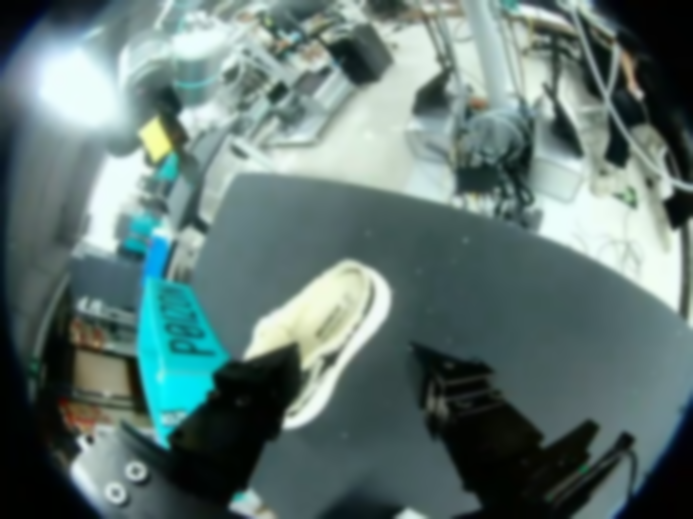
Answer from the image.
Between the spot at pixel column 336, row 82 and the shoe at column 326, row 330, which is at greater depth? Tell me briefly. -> The spot at pixel column 336, row 82 is deeper.
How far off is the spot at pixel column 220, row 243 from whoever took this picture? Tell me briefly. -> Estimated at 52.5 cm.
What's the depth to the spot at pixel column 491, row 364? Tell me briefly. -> Roughly 18.7 cm from the viewpoint.
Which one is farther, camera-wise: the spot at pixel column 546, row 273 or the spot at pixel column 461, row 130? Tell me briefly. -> The spot at pixel column 461, row 130 is deeper.
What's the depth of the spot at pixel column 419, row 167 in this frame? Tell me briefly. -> The spot at pixel column 419, row 167 sits about 104.1 cm away.
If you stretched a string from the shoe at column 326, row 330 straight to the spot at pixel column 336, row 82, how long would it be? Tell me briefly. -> Close to 208.8 cm.
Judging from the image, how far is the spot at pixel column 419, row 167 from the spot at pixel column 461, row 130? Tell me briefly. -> ~34.9 cm
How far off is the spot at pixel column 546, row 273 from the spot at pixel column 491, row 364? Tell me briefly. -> Roughly 11.1 cm in a straight line.
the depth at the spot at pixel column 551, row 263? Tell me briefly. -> I'd estimate 17.6 cm.
